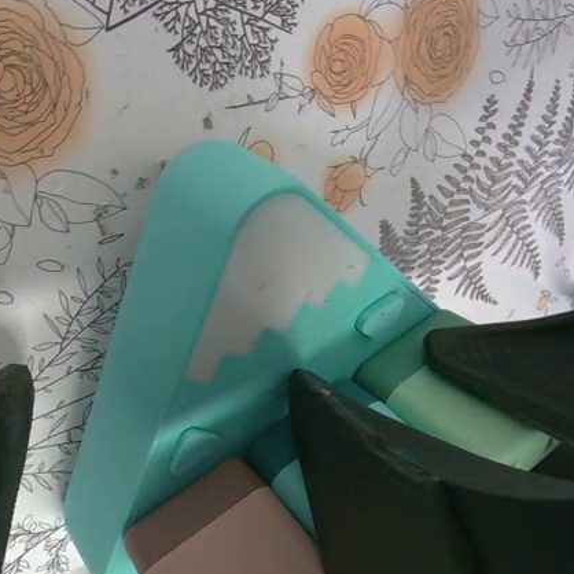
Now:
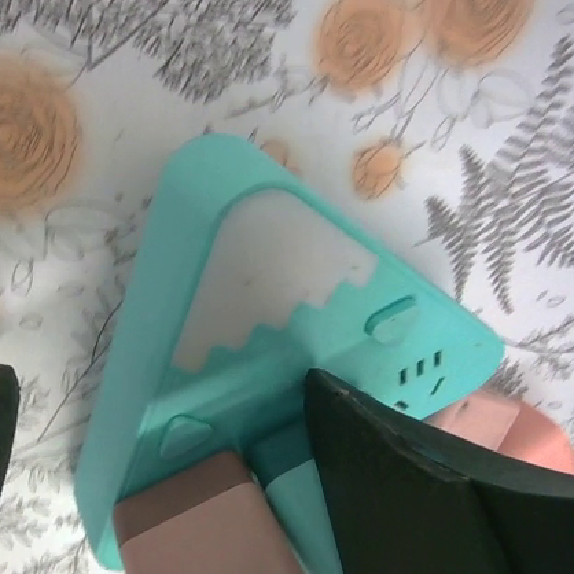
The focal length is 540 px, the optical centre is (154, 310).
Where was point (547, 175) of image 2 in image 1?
[469, 213]
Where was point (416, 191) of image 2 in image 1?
[374, 211]
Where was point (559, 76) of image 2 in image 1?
[486, 127]
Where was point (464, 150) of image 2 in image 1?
[413, 179]
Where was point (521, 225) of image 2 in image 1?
[446, 256]
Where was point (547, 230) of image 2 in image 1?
[464, 263]
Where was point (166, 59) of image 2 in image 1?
[182, 37]
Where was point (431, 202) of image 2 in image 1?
[384, 224]
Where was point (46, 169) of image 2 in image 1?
[46, 128]
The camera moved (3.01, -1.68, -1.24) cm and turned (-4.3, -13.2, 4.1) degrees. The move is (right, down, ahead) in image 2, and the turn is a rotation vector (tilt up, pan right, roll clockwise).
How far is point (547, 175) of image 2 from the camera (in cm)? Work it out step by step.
In image 1: (469, 213)
Lens distortion: small
With the camera's turn undone = (469, 213) rotated by (4.3, 13.2, -4.1) degrees = (663, 115)
Parallax in x = 663 - 547 = 116 px
Pixels from centre = 663 - 154 = 509 px
Depth = (focal length * move right - pixels from centre * move ahead) / parallax = (540 * 3.01 - 509 * (-1.24)) / 116 = (1625.4 - (-631.16)) / 116 = 2256.56 / 116 = 19.5 cm
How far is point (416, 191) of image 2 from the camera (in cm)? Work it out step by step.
In image 1: (374, 211)
Lens distortion: small
With the camera's turn undone = (374, 211) rotated by (4.3, 13.2, -4.1) degrees = (533, 129)
Parallax in x = 533 - 416 = 117 px
Pixels from centre = 533 - 154 = 379 px
Depth = (focal length * move right - pixels from centre * move ahead) / parallax = (540 * 3.01 - 379 * (-1.24)) / 117 = (1625.4 - (-469.96)) / 117 = 2095.36 / 117 = 17.9 cm
